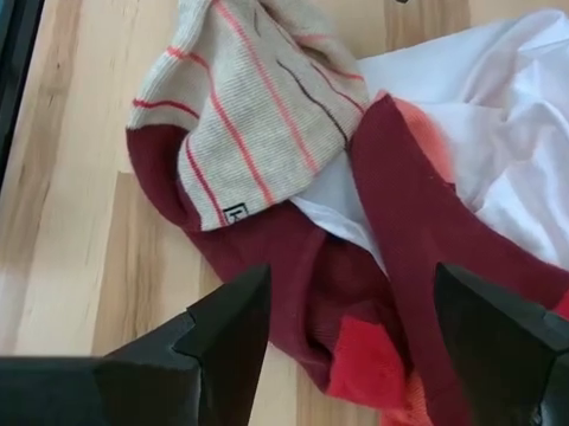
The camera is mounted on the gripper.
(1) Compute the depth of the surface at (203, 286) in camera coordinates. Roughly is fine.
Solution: Roughly 0.17 meters.
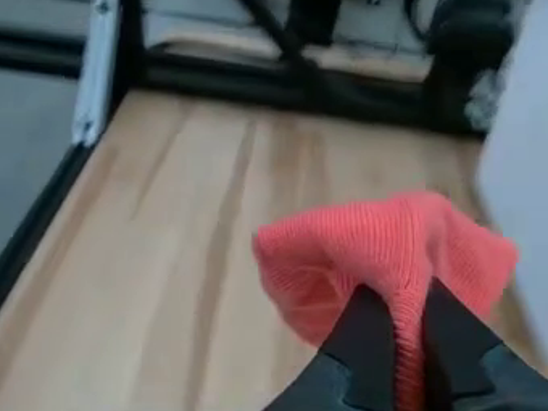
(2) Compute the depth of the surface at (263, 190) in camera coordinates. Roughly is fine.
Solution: Roughly 0.50 meters.
